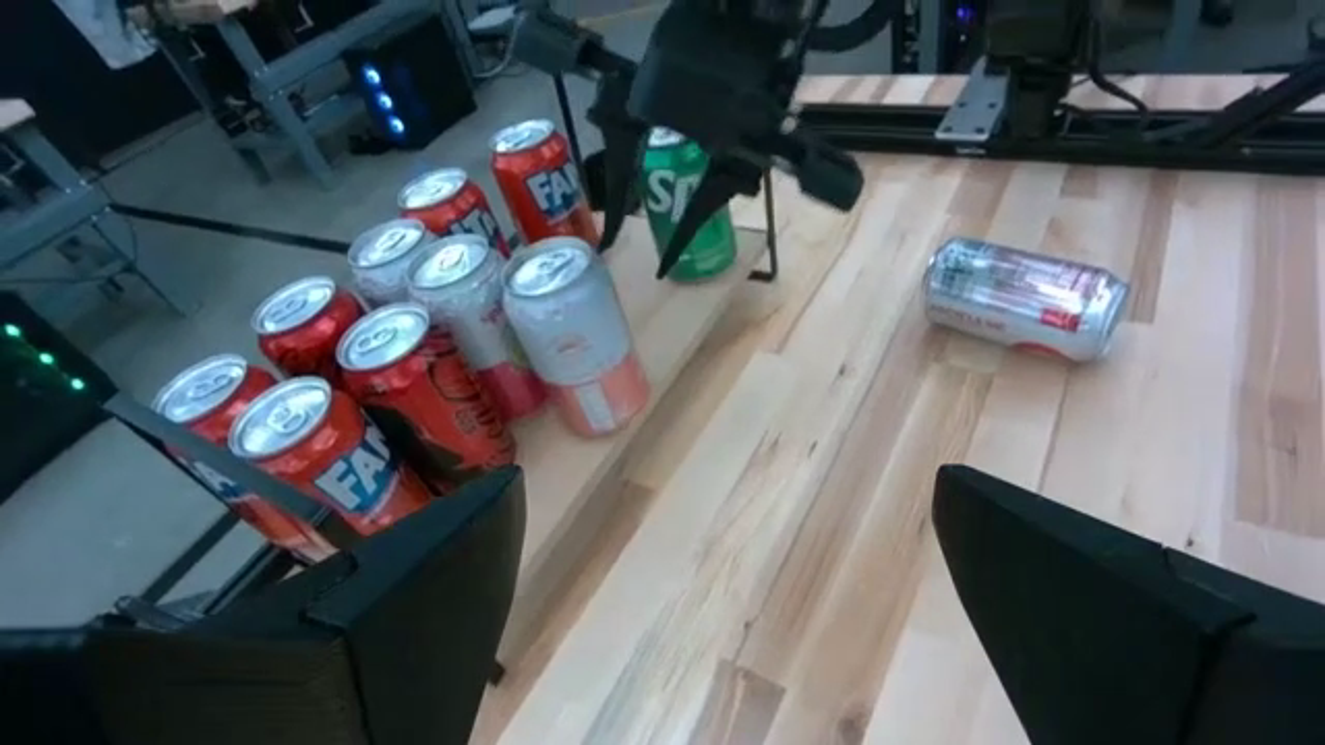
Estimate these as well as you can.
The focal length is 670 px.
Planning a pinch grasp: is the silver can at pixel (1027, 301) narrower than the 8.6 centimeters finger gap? Yes
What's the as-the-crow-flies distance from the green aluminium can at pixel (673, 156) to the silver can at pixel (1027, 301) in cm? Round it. The distance is about 26 centimeters.
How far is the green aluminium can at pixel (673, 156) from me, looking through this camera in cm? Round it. The camera is 46 centimeters from the green aluminium can at pixel (673, 156).
